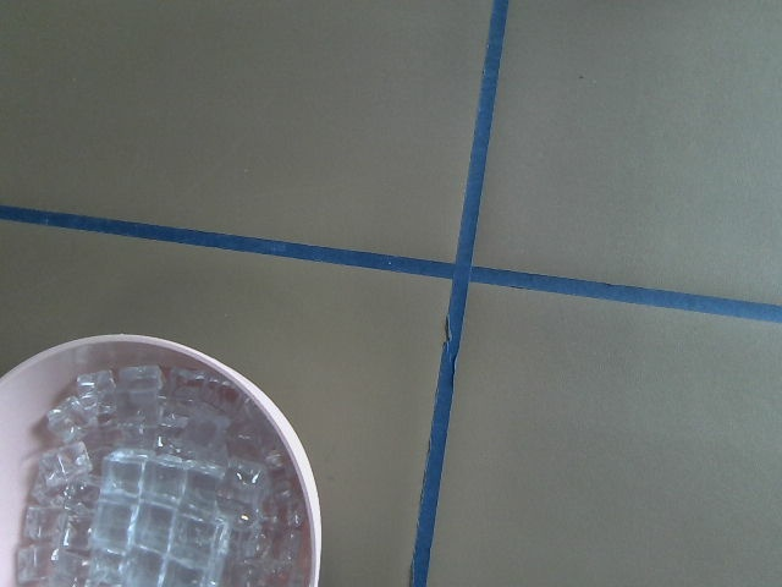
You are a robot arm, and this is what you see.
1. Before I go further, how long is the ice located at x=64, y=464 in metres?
Measured along its longest side, the ice located at x=64, y=464 is about 0.028 m.
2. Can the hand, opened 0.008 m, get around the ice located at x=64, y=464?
No
